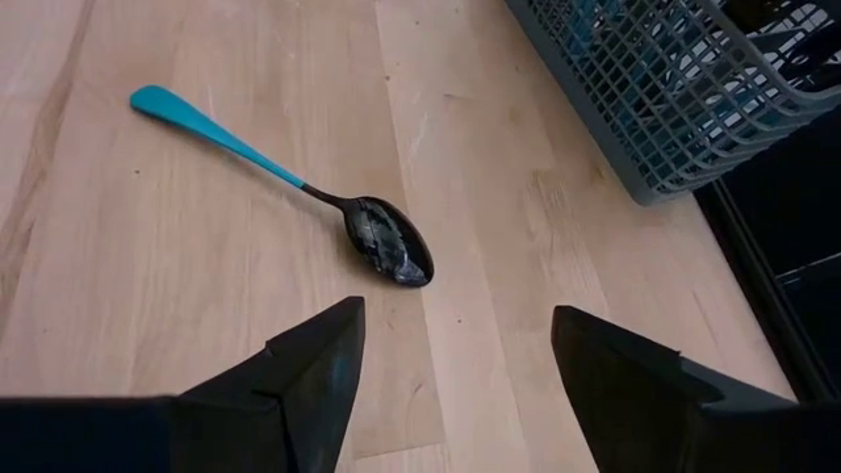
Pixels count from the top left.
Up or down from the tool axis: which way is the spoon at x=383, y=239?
down
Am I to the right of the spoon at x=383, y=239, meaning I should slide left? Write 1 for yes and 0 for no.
1
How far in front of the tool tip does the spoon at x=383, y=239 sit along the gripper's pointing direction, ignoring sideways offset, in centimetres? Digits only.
12.8
